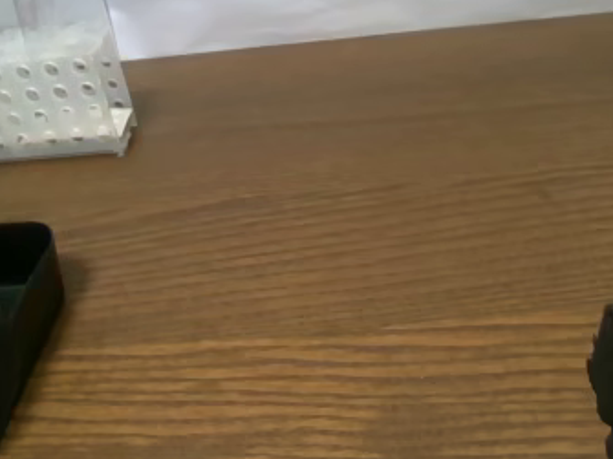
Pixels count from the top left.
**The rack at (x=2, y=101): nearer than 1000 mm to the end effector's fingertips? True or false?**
True.

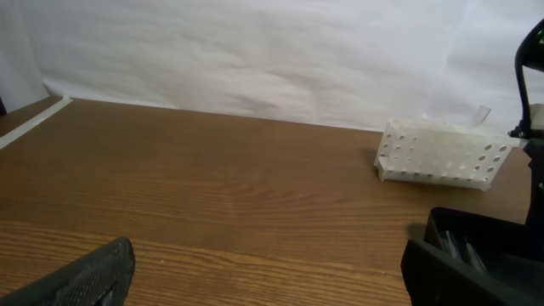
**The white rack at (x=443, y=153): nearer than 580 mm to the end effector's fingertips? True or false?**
True.

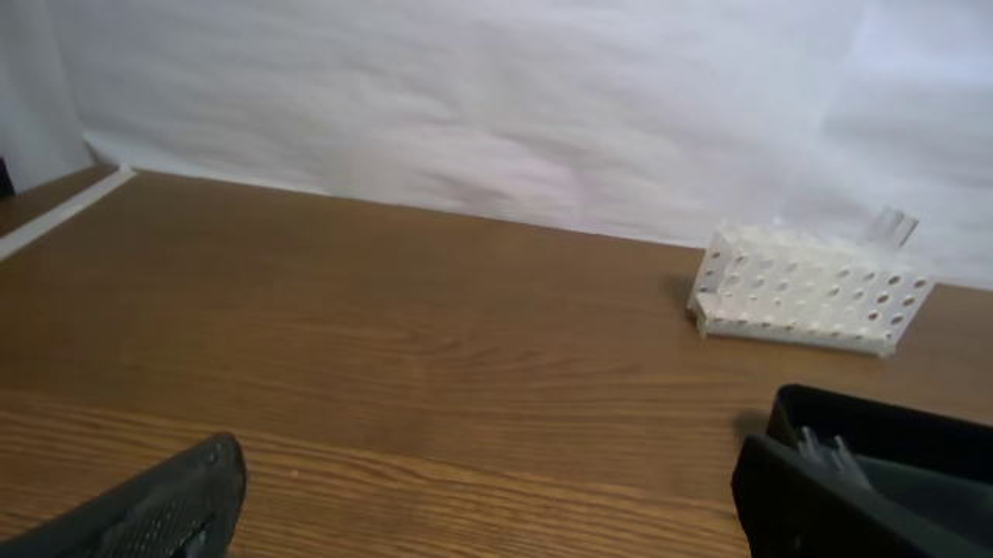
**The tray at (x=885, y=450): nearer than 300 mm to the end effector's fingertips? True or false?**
False.

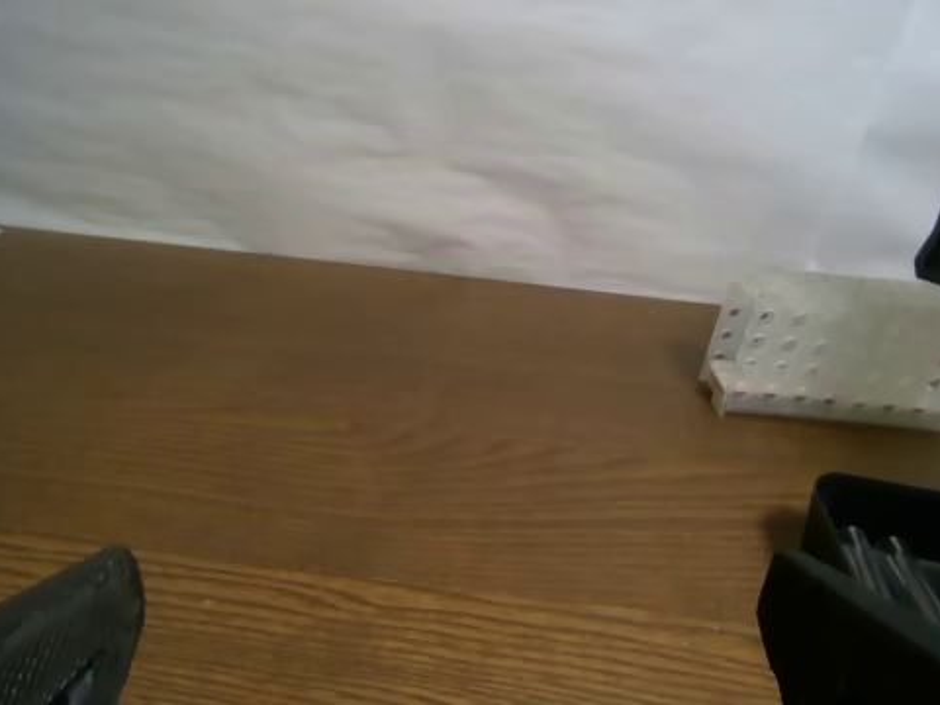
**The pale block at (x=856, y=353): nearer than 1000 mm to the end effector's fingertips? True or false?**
True.

